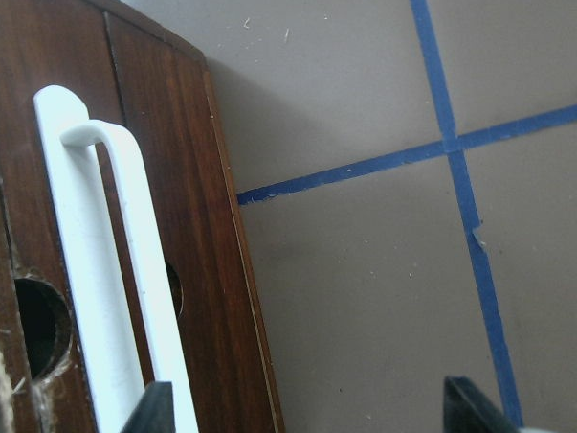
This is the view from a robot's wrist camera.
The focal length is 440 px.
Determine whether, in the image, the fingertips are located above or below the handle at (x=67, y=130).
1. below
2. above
1
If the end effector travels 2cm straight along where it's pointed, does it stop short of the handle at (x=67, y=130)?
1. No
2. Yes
2
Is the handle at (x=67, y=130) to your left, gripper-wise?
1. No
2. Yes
2
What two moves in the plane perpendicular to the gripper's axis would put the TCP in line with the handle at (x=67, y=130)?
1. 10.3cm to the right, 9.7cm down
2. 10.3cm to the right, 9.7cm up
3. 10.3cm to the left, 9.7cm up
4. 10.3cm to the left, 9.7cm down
3
